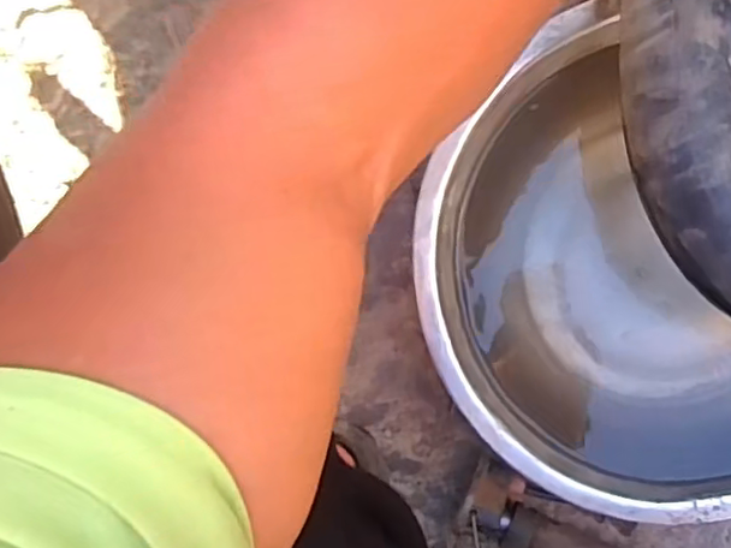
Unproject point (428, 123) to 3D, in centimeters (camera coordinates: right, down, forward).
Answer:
(2.3, -5.1, 25.3)

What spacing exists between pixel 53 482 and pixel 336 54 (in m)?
0.136

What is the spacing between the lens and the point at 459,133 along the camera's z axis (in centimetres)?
51.7

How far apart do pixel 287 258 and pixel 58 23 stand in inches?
22.20

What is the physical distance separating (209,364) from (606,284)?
17.80 inches

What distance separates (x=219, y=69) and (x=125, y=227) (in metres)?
0.052

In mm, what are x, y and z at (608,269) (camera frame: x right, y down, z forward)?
(198, -3, 571)

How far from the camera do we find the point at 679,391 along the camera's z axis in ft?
1.826

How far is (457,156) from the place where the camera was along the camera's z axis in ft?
1.708

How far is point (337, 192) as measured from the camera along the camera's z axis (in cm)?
23.0

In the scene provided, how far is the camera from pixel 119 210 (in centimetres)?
20.7

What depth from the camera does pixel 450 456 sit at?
0.610 m

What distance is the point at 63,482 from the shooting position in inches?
6.34

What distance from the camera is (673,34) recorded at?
0.380 meters

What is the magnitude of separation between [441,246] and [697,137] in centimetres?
20.4

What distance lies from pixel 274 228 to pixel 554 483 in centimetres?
37.1

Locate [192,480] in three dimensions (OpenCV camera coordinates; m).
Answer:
(-0.036, 0.046, 0.171)

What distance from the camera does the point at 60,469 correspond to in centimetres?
16.2
